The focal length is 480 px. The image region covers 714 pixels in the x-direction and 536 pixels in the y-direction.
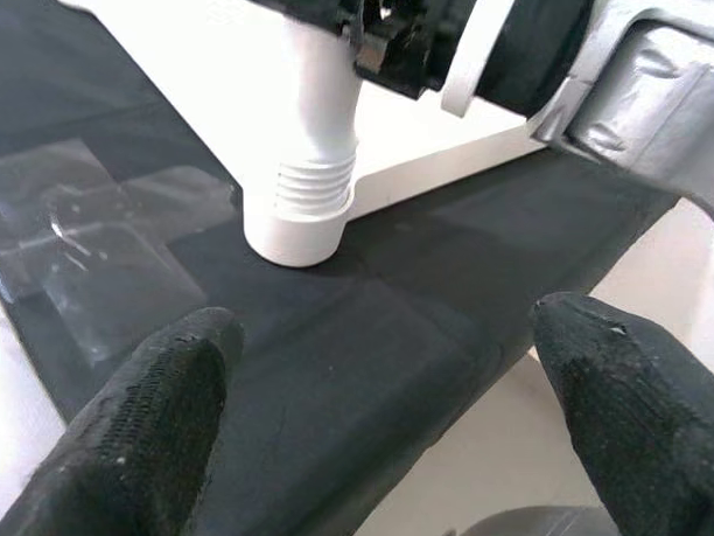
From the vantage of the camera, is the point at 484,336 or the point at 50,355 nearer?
the point at 50,355

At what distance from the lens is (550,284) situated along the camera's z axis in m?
0.27

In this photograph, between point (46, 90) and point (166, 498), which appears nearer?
point (166, 498)

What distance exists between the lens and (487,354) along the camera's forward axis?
23.2 centimetres

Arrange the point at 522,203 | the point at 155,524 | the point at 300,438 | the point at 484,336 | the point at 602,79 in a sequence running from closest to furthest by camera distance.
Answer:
the point at 155,524
the point at 602,79
the point at 300,438
the point at 484,336
the point at 522,203

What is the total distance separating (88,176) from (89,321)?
95 millimetres

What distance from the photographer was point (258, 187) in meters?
0.21

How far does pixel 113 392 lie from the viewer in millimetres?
70

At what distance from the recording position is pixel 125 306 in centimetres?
20.2

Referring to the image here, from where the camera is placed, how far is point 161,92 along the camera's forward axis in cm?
31.2

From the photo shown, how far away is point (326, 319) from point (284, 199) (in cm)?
5.7

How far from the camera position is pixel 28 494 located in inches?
2.29

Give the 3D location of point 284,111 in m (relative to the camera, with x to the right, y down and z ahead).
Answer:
(-0.028, -0.061, 0.185)

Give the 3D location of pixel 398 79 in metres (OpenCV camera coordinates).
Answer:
(0.013, -0.056, 0.140)

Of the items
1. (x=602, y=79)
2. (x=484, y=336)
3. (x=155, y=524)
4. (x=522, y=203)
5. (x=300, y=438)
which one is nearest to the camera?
(x=155, y=524)

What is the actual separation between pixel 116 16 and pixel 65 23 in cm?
3.7

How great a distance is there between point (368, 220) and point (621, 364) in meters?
0.21

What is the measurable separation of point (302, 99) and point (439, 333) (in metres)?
0.12

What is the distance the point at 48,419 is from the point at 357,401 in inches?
4.56

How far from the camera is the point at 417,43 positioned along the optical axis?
5.09 inches

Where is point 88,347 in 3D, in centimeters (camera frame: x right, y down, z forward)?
(-10.5, 3.1, 18.7)

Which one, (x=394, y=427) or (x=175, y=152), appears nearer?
(x=394, y=427)

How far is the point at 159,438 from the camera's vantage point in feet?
0.21
